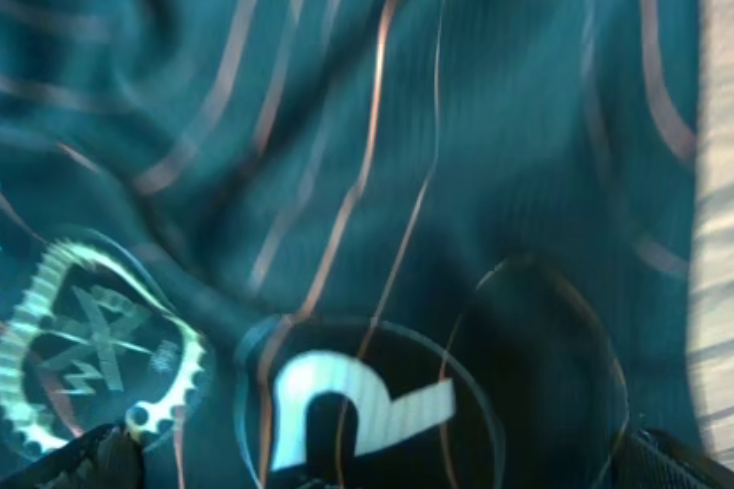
Q: Tool tip moves 3.3 cm along its heading. Still short of the round white logo near (344, 427) afterwards?
A: no
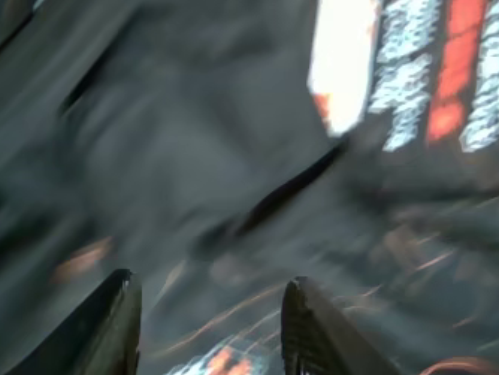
Q: Tool tip moves 17 cm along its heading. Still short of the blurred fabric near (229, 78) afterwards?
A: no
